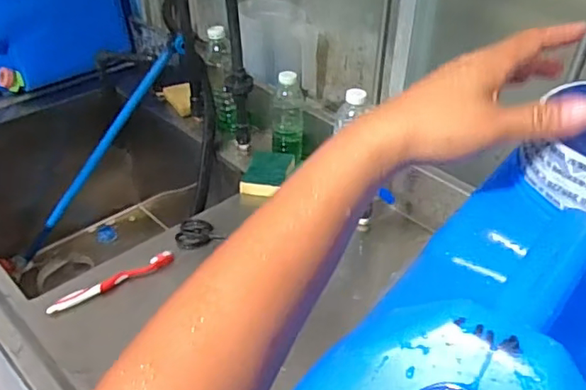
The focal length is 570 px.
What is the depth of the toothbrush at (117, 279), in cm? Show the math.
Opposite edges: (45, 313), (174, 255)
Physical size parallel to the image plane ~ 20.5 cm
Size in pixels = sqrt((174 - 45)**2 + (313 - 255)**2) = 141 px
Depth = focal length * physical size / size in pixels = 570 * 20.5 / 141 = 82.9 cm
